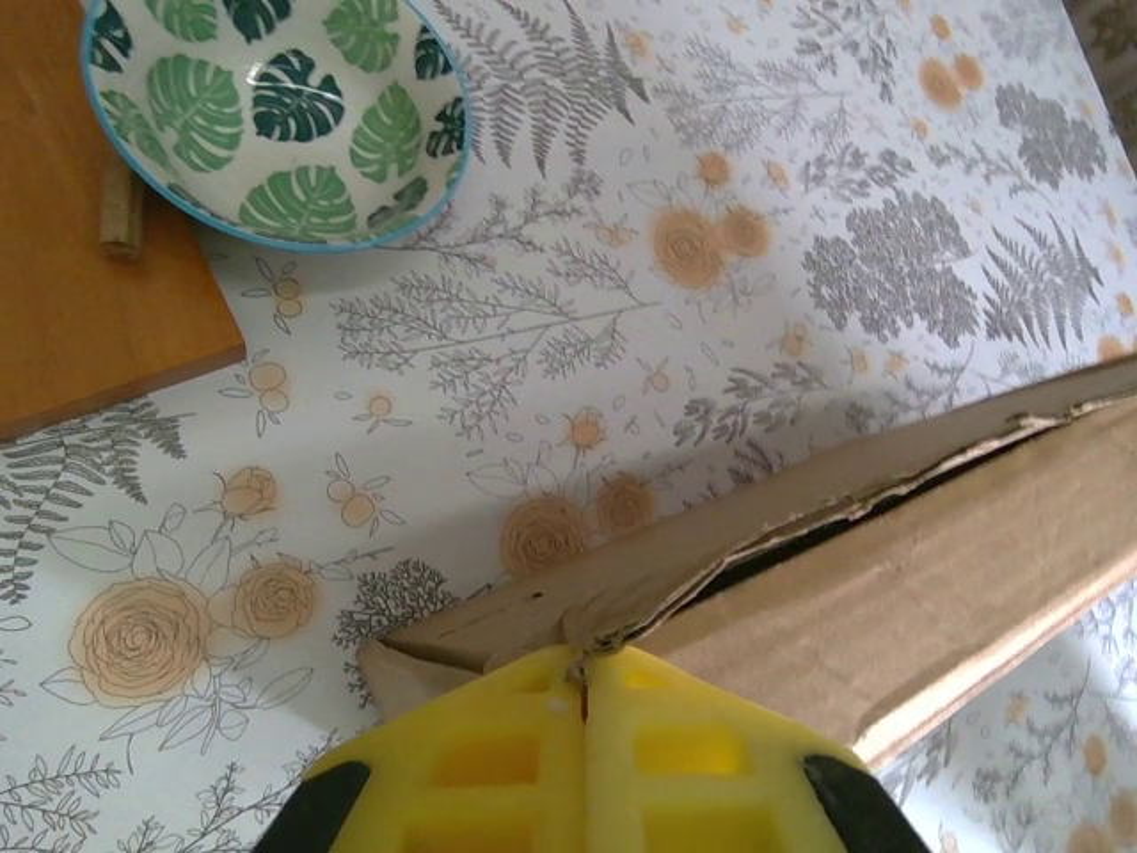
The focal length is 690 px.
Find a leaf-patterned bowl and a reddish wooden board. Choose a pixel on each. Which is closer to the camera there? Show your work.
Leaf-patterned bowl: at (302, 125), depth ≈ 27.9 cm
Reddish wooden board: at (100, 329), depth ≈ 22.7 cm
Depths: 22.7 < 27.9
Closer: reddish wooden board
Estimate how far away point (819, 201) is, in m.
0.410
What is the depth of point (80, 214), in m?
0.233
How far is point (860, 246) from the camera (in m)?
0.415
